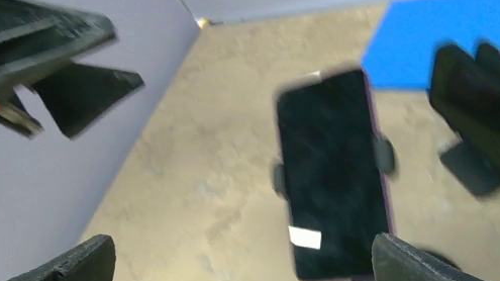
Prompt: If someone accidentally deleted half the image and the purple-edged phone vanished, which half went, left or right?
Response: right

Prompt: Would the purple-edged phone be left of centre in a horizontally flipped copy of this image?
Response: yes

